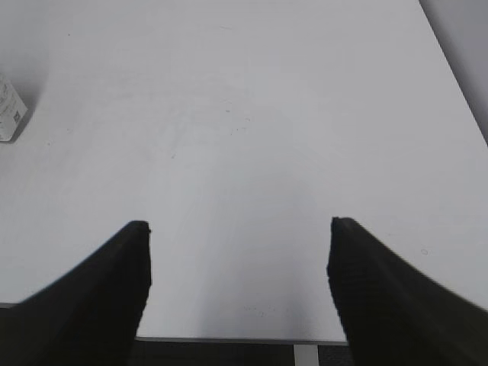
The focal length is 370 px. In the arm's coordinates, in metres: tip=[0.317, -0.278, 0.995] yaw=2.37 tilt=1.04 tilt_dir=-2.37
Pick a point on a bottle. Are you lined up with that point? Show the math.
Bottle: at (10, 114)
Spot straight below the gripper: (224, 362)
Error right in the image ≈ -0.240 m
Error up in the image ≈ 0.245 m
Image right, in the arm's axes = (cos(yaw), sin(yaw)) = (cos(2.37), sin(2.37)) = (-0.717, 0.697)
Image up, in the arm's axes = (-sin(yaw), cos(yaw)) = (-0.697, -0.717)
Move = error right * image right + error up * image up = -0.240 * (-0.717, 0.697) + 0.245 * (-0.697, -0.717) = (0.001, -0.343) m
Goal = tip + move = (0.317, -0.278) + (0.001, -0.343) = (0.318, -0.621) m
Distance to move = sqrt(0.001^2 + (-0.343)^2) = 0.343 m
Lined up (within 0.02 m)? 0.343 >= 0.02, so no
